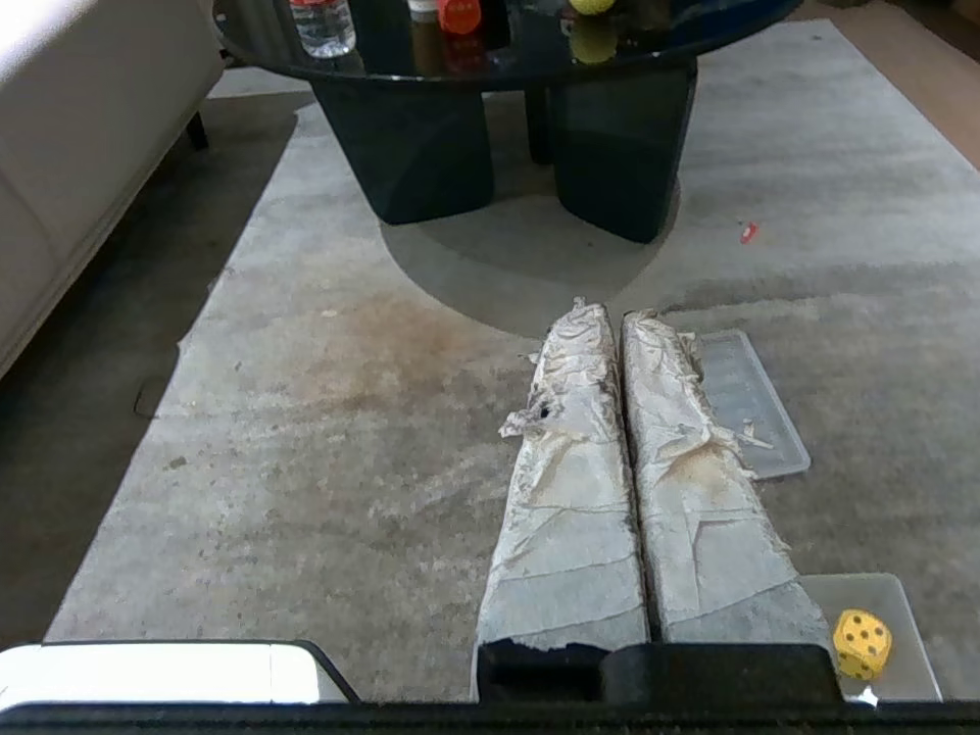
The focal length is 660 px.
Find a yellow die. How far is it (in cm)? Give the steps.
Pixel: (862, 644)
Edge pixels: (851, 677), (871, 613)
Size in the image = sqrt((871 - 851)**2 + (677 - 613)**2) = 67 px
Actual size ~ 6.7 cm
Depth = focal length * actual size / size in the image = 660 * 6.7 / 67 = 66.0 cm
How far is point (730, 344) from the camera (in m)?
1.033
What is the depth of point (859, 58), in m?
1.800
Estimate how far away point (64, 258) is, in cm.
100.7
